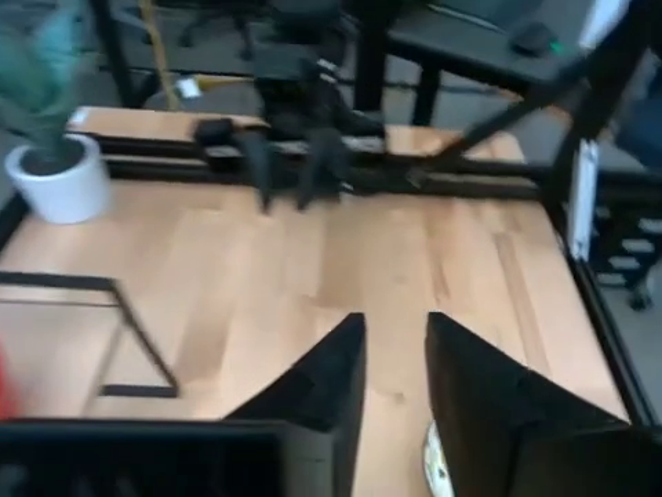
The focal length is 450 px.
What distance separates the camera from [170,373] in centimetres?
42.3

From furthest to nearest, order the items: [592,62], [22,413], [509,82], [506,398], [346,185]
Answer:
[509,82] > [346,185] > [592,62] > [22,413] > [506,398]

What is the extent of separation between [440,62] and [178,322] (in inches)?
27.44

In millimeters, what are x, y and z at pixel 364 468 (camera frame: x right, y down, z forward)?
(31, 200, 402)

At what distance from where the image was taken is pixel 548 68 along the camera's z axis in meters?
0.81

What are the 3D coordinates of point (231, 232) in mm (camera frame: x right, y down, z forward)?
(-128, -20, 586)

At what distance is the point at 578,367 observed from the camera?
47.1 cm

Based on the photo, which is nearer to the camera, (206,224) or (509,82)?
(206,224)

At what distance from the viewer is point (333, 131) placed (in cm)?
39.8

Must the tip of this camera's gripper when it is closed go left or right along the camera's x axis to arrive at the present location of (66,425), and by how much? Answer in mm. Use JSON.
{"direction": "left", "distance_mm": 37}

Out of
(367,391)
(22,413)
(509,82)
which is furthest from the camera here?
(509,82)

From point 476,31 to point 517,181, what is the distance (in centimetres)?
43.3

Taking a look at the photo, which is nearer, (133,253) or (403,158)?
(133,253)

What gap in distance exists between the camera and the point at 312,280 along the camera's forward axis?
0.54 metres

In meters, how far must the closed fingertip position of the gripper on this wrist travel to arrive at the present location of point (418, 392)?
0.37

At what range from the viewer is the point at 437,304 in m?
0.52

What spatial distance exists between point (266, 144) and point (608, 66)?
0.42 metres

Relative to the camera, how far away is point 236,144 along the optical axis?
420mm

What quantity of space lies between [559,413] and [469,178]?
2.089 feet

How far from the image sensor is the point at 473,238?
0.59m

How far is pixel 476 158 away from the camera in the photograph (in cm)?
69.1

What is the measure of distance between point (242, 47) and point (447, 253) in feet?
8.17

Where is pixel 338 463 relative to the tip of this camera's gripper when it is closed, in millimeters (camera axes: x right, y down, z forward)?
(-16, 7, -52)

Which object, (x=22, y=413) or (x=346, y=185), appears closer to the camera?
(x=22, y=413)

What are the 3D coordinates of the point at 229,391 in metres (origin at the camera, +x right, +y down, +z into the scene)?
(-0.100, 0.142, 0.447)

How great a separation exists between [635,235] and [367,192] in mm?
437

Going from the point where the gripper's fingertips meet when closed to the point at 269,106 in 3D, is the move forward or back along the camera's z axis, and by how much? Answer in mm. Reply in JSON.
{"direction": "forward", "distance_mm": 299}
